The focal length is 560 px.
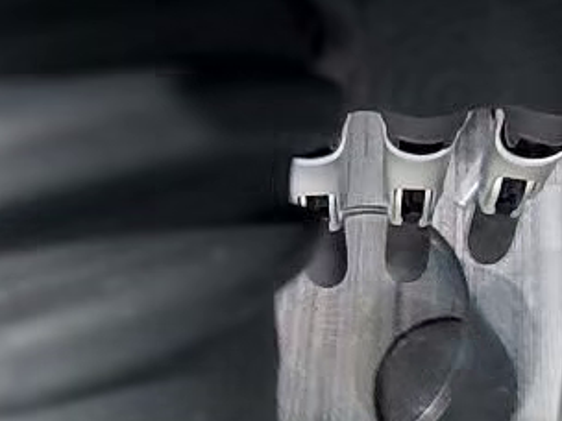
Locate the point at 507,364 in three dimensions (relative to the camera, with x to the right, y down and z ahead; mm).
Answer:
(243, 165, 559)

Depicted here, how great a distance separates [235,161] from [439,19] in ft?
0.102

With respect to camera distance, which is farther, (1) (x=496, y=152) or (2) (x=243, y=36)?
(1) (x=496, y=152)

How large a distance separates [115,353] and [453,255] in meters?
0.619

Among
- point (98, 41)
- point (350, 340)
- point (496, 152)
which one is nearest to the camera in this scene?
point (98, 41)

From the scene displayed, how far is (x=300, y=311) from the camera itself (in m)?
0.753

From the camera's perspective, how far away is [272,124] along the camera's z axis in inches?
2.29

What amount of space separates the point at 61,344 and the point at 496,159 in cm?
11.1

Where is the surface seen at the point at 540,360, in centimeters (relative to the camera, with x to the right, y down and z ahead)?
(27.5, 15.8, 54.6)

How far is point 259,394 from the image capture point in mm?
63

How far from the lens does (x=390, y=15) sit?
6.6cm

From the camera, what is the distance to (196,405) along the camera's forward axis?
2.23 inches

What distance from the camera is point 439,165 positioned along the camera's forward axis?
0.141 metres

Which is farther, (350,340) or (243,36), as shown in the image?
(350,340)

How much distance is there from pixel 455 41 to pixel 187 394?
0.053 m

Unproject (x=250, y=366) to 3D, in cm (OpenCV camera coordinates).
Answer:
(-0.4, 1.7, 6.2)

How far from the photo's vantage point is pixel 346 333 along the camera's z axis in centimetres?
69.3

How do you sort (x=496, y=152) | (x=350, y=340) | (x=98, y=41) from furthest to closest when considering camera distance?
1. (x=350, y=340)
2. (x=496, y=152)
3. (x=98, y=41)

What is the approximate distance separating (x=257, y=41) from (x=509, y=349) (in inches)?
23.64

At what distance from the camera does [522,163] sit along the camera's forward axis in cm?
13.2

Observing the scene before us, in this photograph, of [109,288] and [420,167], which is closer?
[109,288]

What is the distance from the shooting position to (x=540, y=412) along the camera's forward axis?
52.2cm

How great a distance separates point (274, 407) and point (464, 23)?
0.052 m
